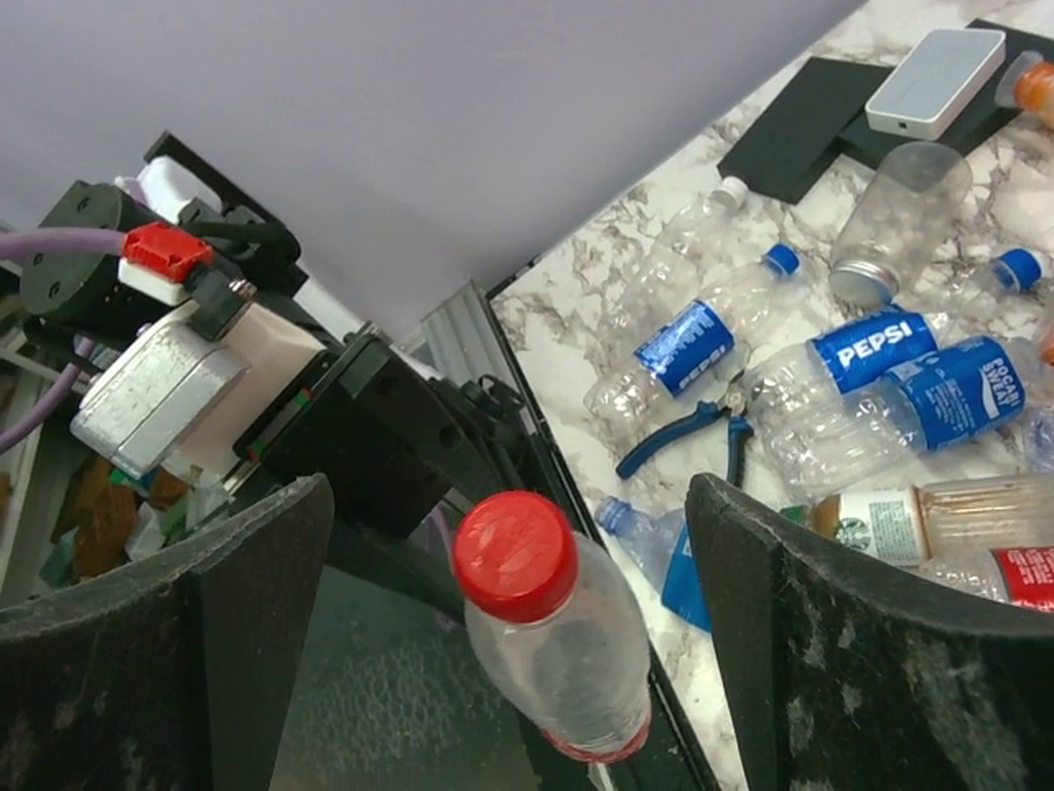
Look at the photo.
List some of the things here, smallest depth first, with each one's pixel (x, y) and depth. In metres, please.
1. clear bottle red cap: [516, 554]; 0.162 m
2. clear plastic bottle: [554, 623]; 0.176 m
3. clear plastic bottle: [1020, 577]; 0.356 m
4. clear plastic bottle: [909, 526]; 0.418 m
5. clear plastic bottle: [957, 393]; 0.435 m
6. clear plastic bottle: [844, 360]; 0.493 m
7. clear plastic bottle: [914, 196]; 0.523 m
8. clear plastic bottle: [651, 542]; 0.543 m
9. black flat panel: [980, 119]; 0.551 m
10. white rectangular box: [941, 74]; 0.566 m
11. blue pliers: [732, 404]; 0.568 m
12. clear plastic bottle: [740, 308]; 0.619 m
13. black flat panel: [791, 144]; 0.654 m
14. clear plastic bottle: [674, 267]; 0.687 m

